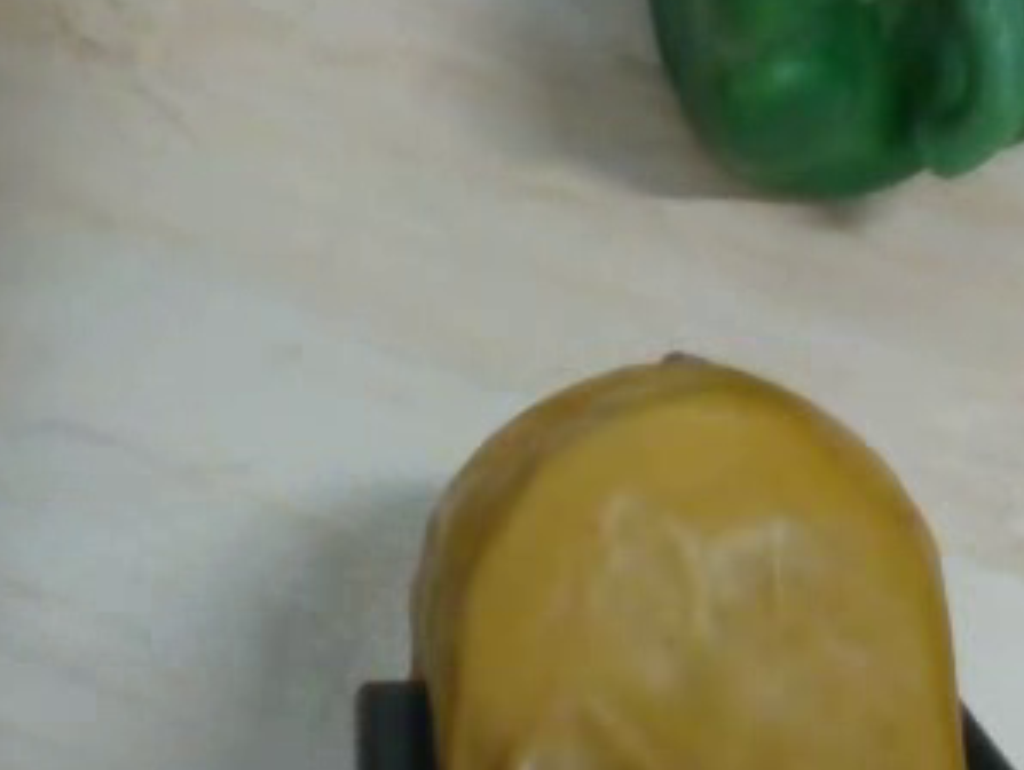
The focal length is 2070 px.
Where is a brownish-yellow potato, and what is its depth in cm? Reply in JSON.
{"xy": [678, 589], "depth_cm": 16.2}
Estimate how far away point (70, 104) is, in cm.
27.4
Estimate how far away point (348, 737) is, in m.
0.253
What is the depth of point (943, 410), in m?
0.263
